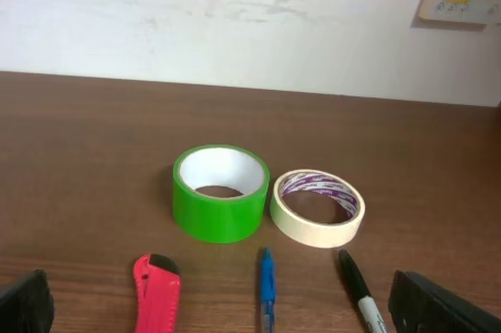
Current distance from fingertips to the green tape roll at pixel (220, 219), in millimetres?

212 millimetres

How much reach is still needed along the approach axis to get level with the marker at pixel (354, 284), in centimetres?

15.0 centimetres

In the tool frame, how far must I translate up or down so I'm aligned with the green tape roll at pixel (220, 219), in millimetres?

104 millimetres down

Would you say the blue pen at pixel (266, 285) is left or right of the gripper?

right

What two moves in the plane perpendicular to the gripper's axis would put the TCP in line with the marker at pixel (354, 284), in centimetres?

10.6 centimetres to the right, 14.4 centimetres down

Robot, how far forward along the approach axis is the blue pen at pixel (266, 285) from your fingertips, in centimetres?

14.1 centimetres

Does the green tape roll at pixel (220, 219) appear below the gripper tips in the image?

no

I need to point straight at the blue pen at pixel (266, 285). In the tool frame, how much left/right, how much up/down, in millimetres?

33 millimetres to the right, 136 millimetres down

